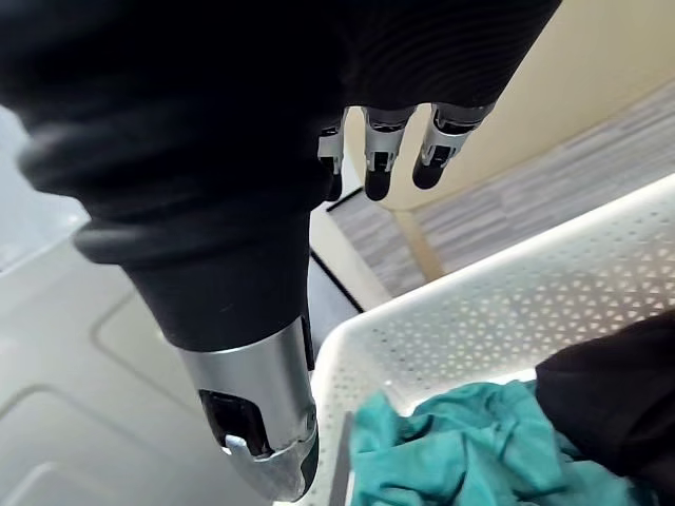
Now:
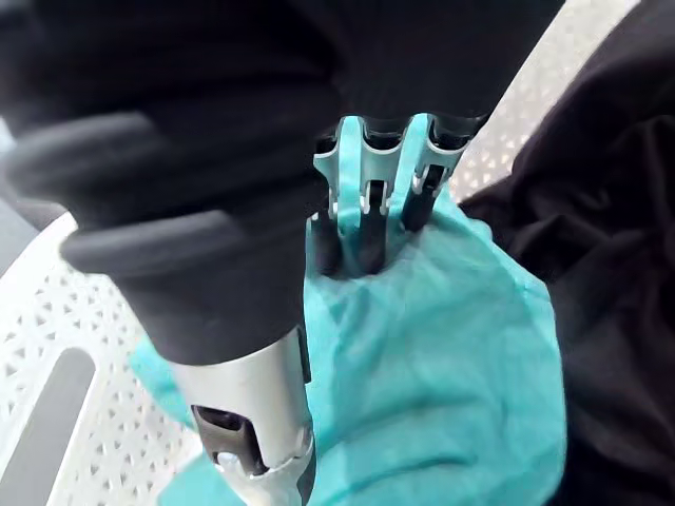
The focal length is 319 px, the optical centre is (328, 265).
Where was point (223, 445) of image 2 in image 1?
on the gripper
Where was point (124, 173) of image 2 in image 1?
on the gripper
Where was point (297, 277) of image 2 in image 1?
on the gripper
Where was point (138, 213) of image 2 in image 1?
on the gripper
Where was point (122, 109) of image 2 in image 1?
on the gripper
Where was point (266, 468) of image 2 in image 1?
on the gripper
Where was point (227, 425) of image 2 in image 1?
on the gripper
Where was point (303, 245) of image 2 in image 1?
on the gripper
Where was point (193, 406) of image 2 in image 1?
on the gripper
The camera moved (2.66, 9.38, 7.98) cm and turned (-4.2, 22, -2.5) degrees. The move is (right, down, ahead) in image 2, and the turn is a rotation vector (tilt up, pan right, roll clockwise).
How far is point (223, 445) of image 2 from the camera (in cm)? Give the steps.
Match in image 1: it moves with the camera, so can't triangulate
Depth ≈ 6.9 cm
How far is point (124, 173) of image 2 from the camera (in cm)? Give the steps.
Match in image 1: it moves with the camera, so can't triangulate
Depth ≈ 4.3 cm
